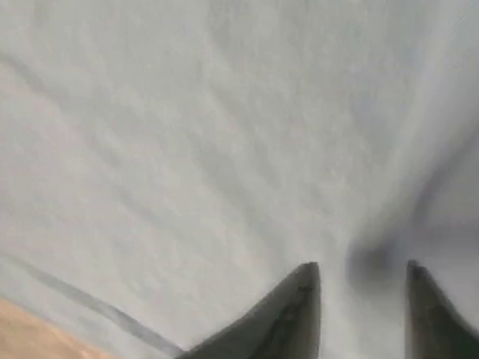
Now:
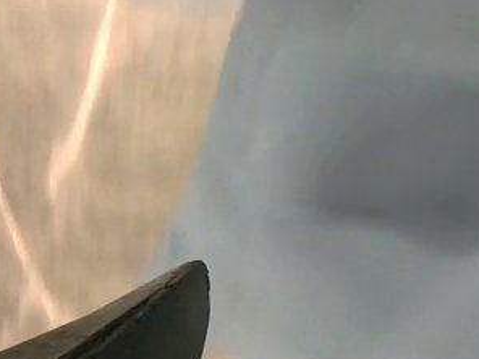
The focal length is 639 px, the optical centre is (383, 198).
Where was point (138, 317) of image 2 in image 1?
on the gripper
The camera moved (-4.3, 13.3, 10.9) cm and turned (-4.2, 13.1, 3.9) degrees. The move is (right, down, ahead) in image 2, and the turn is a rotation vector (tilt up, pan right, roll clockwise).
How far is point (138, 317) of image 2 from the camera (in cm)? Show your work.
Match in image 1: it moves with the camera, so can't triangulate
Depth ≈ 10.6 cm
